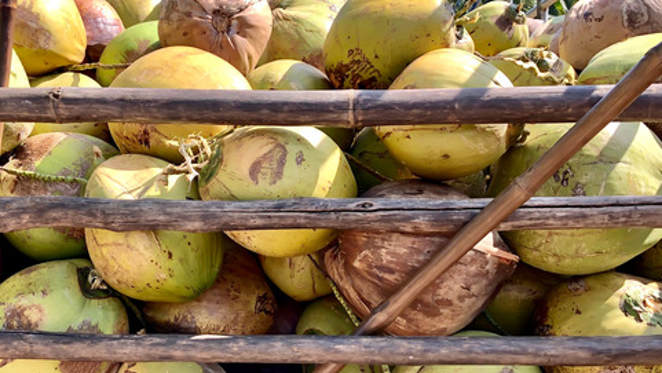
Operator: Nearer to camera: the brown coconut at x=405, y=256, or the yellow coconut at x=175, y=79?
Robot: the brown coconut
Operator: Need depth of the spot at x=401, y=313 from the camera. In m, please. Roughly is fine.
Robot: 0.92 m
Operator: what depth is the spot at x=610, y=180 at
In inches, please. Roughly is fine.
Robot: 37 in
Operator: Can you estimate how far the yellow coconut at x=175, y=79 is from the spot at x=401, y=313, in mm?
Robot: 433 mm
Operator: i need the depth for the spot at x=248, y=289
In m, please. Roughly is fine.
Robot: 1.07 m
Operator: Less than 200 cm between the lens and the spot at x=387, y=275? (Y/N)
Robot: Y
